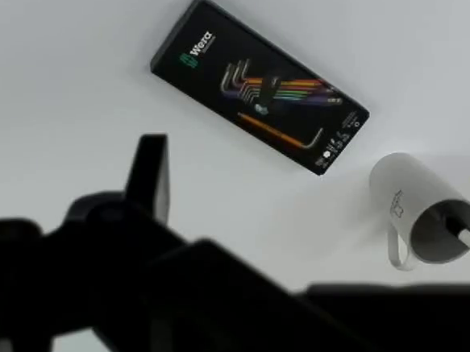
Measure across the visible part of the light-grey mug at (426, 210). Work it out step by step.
Real span ≈ 13.4 cm
Opposite edges: (411, 155), (442, 264)
Span in the image = √((442 - 411)² + (264 - 155)²) = 113 px
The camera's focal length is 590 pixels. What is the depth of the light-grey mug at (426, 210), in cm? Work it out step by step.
Depth = focal length × real span / span in the image = 590 × 13.4 / 113 = 70.0 cm
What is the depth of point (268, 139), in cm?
67.9
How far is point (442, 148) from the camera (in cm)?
76.0
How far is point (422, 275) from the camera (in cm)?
82.9
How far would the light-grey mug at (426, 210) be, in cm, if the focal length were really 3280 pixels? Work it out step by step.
Depth = focal length × real span / span in the image = 3280 × 13.4 / 113 = 389.0 cm
